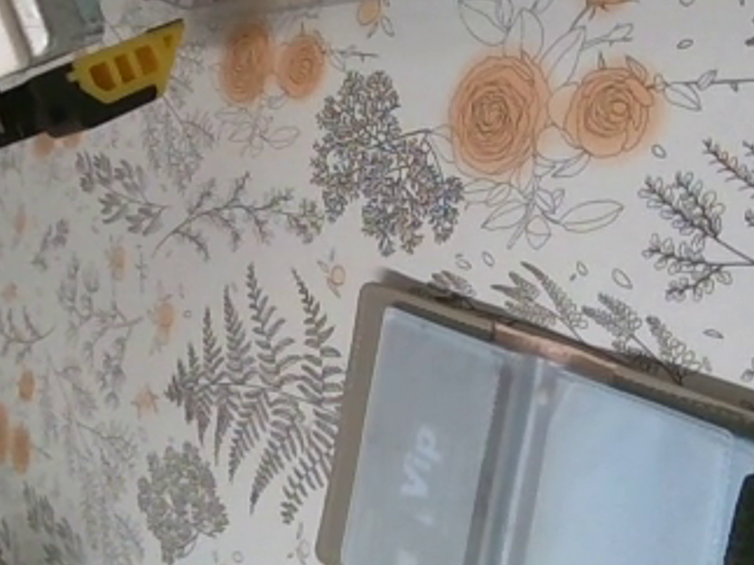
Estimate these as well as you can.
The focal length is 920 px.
> Relative to the TCP, is the grey card at pixel <421, 470> off to the right?
(1) Yes
(2) No
1
> Relative to the TCP, is the card holder at pixel <619, 554> off to the right?
(1) No
(2) Yes
2
> Along the gripper's forward direction, how far do the fingertips have left to the grey card at pixel <421, 470>?
(1) 0.157 m
(2) 0.975 m
(3) 0.530 m
(4) 0.288 m
1
> Measured only along the gripper's pointing direction, how far away from the fingertips is the card holder at pixel <619, 554>?
(1) 0.048 m
(2) 0.103 m
2
